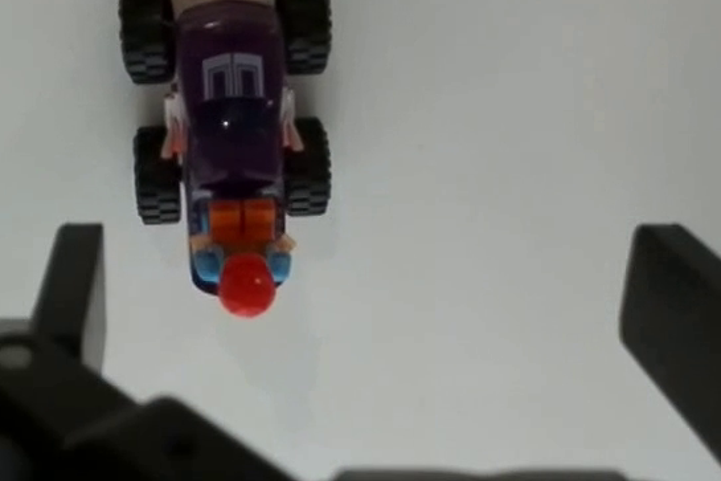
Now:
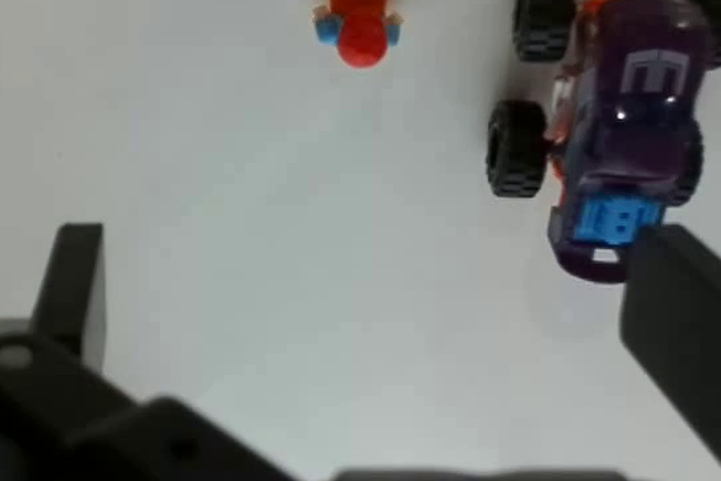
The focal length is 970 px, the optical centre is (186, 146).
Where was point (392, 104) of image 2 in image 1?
[42, 139]
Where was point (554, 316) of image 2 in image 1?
[249, 344]
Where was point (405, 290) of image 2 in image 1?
hidden
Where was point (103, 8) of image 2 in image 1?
out of view
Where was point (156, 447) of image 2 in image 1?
on the gripper
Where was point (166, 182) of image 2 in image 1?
out of view
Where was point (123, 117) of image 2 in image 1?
out of view
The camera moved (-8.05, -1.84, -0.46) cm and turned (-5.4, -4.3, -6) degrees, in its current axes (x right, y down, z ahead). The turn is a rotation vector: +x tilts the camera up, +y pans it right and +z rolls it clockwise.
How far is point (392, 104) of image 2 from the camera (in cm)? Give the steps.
Match in image 1: (42, 139)
Lens distortion: small
Without the rotation = (42, 139) rotated by (5.4, 4.3, 6) degrees = (121, 37)
Disparity in x = 121 - 392 = -271 px
Pixels from centre = 121 - 186 = -65 px
Depth = (focal length * move right - pixels from centre * move ahead) / disparity = (970 * (-8.05) - (-65) * (-0.46)) / (-271) = (-7808.5 - 29.9) / (-271) = -7838.4 / (-271) = 28.9 cm
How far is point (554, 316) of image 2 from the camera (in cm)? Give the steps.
Match in image 1: (249, 344)
Lens distortion: small
Without the rotation = (249, 344) rotated by (5.4, 4.3, 6) degrees = (305, 261)
Disparity in x = 305 - 554 = -249 px
Pixels from centre = 305 - 186 = 119 px
Depth = (focal length * move right - pixels from centre * move ahead) / disparity = (970 * (-8.05) - 119 * (-0.46)) / (-249) = (-7808.5 - (-54.74)) / (-249) = -7753.76 / (-249) = 31.1 cm
